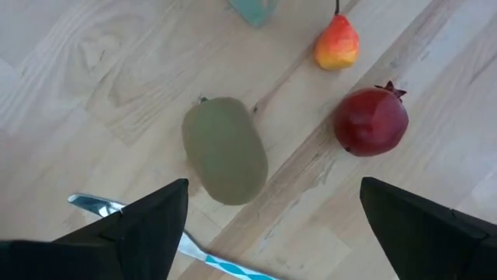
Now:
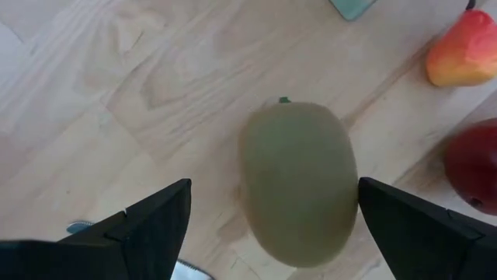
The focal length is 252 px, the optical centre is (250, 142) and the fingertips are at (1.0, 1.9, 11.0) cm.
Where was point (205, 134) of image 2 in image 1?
[160, 121]
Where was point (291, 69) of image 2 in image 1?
[218, 68]
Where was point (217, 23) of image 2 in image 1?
[159, 39]
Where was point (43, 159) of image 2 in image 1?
[43, 151]
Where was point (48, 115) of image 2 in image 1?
[42, 118]
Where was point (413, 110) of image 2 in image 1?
[311, 87]
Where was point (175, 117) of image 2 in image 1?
[137, 111]
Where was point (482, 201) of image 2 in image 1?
[350, 147]
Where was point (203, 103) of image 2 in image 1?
[156, 99]
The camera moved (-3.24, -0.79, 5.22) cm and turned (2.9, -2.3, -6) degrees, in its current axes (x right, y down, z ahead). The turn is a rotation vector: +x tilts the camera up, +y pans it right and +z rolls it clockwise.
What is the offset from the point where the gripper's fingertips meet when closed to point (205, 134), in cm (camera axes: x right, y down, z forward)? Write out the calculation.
In image 1: (160, 121)
Lens distortion: small
With the camera's turn undone = (160, 121) rotated by (-2.9, 2.3, 6) degrees = (174, 125)
Parallax in x = 174 - 205 = -31 px
Pixels from centre = 174 - 250 = -76 px
Depth = (focal length · move right - pixels from centre · move ahead) / parallax = (252 · (-3.24) - (-76) · 5.22) / (-31) = (-816.48 - (-396.72)) / (-31) = -419.76 / (-31) = 13.5 cm
Right of the camera = (x - centre x) · depth / focal length = (205 - 250) · 13.5 / 252 = -2.4 cm
Down from the camera = (y - centre y) · depth / focal length = (134 - 142) · 13.5 / 252 = -0.4 cm
Offset = (right, down, depth) - fingertips = (-2.4, -0.4, 13.5) - (1.0, 1.9, 11.0) = (-3.4, -2.3, 2.5) cm
Between the fingers? no
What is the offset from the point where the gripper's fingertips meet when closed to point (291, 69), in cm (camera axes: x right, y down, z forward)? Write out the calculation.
In image 1: (218, 68)
Lens distortion: small
With the camera's turn undone = (218, 68) rotated by (-2.9, 2.3, 6) degrees = (236, 80)
Parallax in x = 236 - 291 = -55 px
Pixels from centre = 236 - 250 = -14 px
Depth = (focal length · move right - pixels from centre · move ahead) / parallax = (252 · (-3.24) - (-14) · 5.22) / (-55) = (-816.48 - (-73.08)) / (-55) = -743.4 / (-55) = 13.5 cm
Right of the camera = (x - centre x) · depth / focal length = (291 - 250) · 13.5 / 252 = 2.2 cm
Down from the camera = (y - centre y) · depth / focal length = (69 - 142) · 13.5 / 252 = -3.9 cm
Offset = (right, down, depth) - fingertips = (2.2, -3.9, 13.5) - (1.0, 1.9, 11.0) = (1.2, -5.8, 2.5) cm
Between the fingers? no
